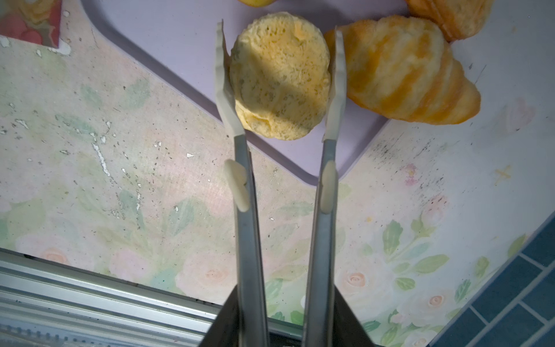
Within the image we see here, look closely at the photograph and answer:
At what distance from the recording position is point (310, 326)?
6.8 centimetres

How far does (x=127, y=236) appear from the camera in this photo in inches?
9.16

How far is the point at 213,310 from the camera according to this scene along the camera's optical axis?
28.5cm

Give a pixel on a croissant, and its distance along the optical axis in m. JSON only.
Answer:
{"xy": [399, 81], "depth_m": 0.146}

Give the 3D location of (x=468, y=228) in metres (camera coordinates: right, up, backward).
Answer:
(0.261, -0.061, -0.273)

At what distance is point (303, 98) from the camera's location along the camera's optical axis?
0.130 meters

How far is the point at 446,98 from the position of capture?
0.152m

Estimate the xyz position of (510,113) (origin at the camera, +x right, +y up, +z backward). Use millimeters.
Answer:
(257, 74, -220)

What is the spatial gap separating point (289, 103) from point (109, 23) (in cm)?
16.6

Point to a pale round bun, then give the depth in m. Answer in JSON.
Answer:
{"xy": [279, 78], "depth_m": 0.125}

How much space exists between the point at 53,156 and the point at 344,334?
0.291 meters

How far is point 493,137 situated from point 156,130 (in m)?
0.375

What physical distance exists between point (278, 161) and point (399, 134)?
0.452 feet

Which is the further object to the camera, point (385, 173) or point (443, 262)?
point (443, 262)

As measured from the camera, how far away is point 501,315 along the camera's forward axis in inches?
13.32

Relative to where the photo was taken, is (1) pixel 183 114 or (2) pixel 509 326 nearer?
(1) pixel 183 114

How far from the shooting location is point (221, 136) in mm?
202

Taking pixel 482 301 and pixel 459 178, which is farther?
pixel 482 301

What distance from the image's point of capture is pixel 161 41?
0.550 feet
